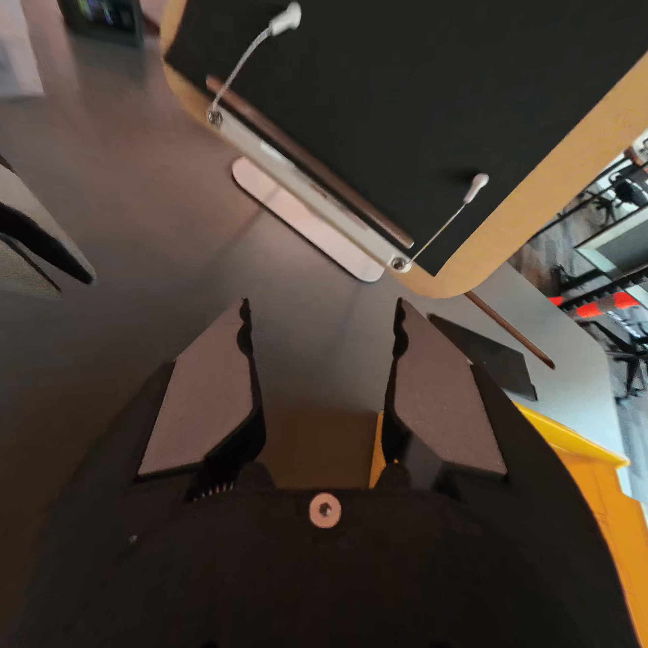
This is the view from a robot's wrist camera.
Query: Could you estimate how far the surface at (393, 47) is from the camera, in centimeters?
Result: 19.7
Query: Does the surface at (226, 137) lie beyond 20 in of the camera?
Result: Nope.
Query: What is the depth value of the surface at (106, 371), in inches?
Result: 7.7
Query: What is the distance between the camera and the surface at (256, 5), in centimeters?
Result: 19.9
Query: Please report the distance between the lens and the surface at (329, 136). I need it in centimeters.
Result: 22.4
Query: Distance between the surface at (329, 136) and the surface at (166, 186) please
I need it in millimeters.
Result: 177
